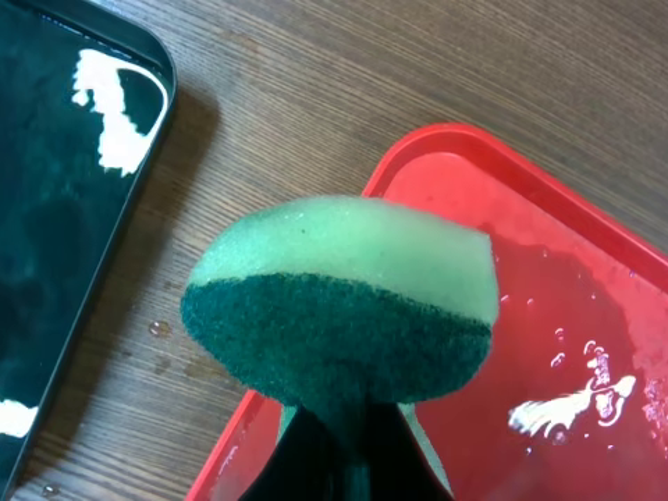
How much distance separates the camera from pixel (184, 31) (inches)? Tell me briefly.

Roughly 9.5 inches.

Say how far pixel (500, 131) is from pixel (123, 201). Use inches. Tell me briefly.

Around 8.5 inches.

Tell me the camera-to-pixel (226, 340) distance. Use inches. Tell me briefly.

3.3 inches, roughly.

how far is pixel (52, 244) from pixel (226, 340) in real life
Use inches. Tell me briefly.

7.9 inches or so.

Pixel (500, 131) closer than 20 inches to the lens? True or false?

true

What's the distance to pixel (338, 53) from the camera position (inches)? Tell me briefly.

The depth is 9.9 inches.

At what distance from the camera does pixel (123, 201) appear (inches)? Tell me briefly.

Roughly 9.5 inches from the viewpoint.

